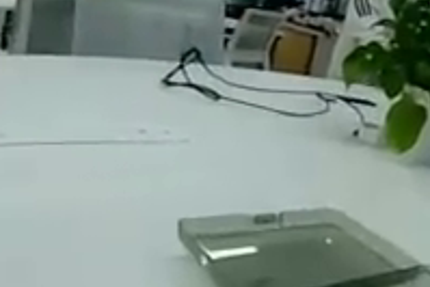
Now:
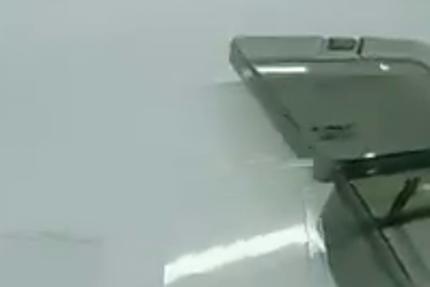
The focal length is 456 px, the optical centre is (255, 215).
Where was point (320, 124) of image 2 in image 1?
[250, 278]
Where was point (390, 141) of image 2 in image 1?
[302, 282]
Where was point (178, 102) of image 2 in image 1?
[139, 270]
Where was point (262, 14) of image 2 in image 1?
[203, 199]
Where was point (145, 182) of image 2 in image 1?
out of view
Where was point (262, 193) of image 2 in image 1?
out of view
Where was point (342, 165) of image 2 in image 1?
out of view
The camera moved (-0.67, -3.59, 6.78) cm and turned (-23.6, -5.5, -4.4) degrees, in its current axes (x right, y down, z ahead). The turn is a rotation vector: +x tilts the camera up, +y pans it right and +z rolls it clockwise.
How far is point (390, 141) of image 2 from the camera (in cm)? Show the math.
Match in image 1: (302, 282)
Lens distortion: too large to triangulate
Depth by eye ~ 22.7 cm
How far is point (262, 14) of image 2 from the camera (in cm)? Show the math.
Match in image 1: (203, 199)
Lens distortion: too large to triangulate
Depth by eye ~ 34.8 cm
